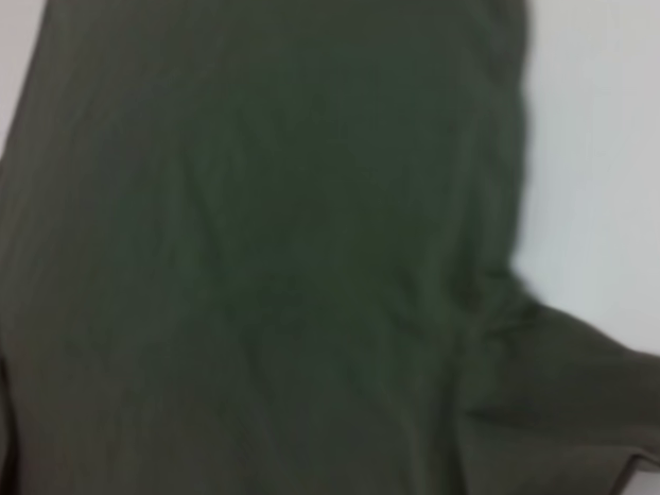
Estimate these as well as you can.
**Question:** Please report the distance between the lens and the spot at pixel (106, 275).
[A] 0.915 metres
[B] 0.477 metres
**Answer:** [B]

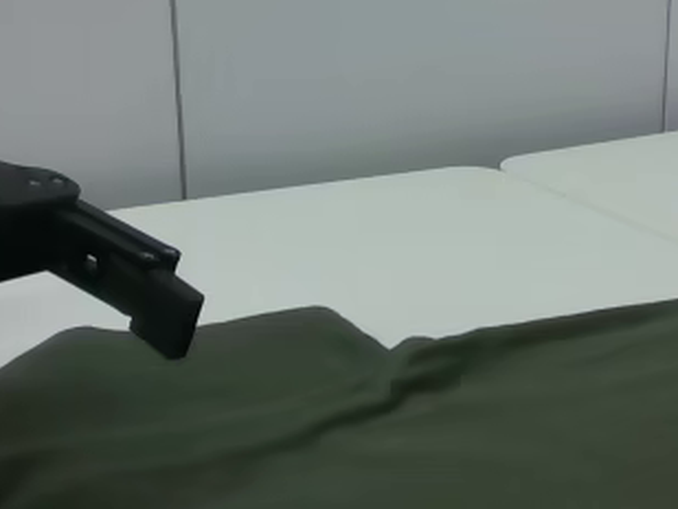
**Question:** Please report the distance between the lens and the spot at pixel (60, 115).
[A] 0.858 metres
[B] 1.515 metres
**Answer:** [A]

